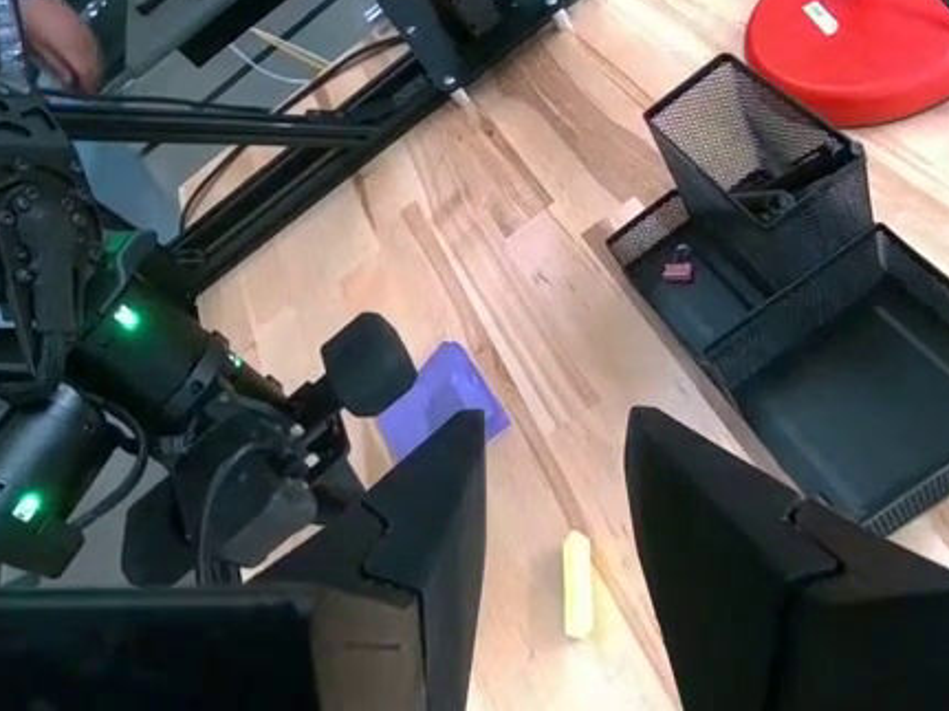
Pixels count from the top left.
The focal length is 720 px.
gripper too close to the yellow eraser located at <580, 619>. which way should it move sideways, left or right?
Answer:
left
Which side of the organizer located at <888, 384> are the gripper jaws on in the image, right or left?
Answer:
left
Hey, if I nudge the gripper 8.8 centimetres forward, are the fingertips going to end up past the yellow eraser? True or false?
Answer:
False
